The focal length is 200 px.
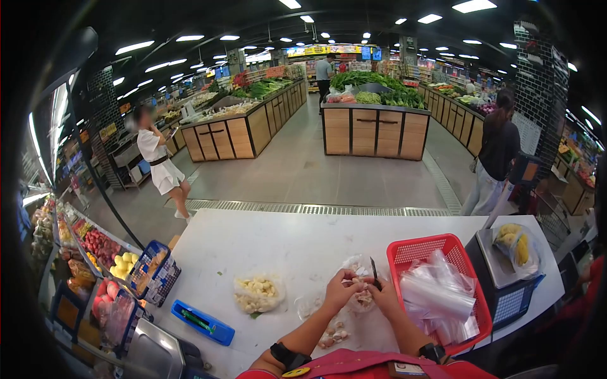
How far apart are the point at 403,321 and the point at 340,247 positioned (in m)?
0.41

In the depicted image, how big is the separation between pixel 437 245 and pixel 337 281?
0.46m

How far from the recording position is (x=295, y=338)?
329 mm

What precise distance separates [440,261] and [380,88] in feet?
9.51

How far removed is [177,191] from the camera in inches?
66.15

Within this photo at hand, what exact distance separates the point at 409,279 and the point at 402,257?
9.3 cm

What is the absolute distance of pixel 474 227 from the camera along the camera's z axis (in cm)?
72.6

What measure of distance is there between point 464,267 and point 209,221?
112.0cm

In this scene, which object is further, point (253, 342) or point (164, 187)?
point (164, 187)

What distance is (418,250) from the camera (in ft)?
2.03

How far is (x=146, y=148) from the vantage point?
1.20m

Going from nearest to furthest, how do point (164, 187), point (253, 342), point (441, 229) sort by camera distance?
point (253, 342) → point (441, 229) → point (164, 187)

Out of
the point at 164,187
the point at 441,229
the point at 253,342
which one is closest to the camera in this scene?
the point at 253,342

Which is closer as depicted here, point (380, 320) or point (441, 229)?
point (380, 320)

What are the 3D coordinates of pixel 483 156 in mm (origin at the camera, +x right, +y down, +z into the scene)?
(1380, -361, 1123)

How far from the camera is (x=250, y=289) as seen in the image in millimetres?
574

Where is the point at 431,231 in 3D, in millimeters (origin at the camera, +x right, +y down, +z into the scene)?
(526, 140, 760)

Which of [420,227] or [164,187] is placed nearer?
[420,227]

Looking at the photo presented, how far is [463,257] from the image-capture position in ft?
1.65

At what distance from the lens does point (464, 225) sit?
75.4 centimetres

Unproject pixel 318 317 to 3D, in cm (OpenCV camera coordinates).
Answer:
(0.7, 23.6, 34.4)

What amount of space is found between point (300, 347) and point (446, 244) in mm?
596

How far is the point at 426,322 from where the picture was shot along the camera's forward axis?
0.44 metres
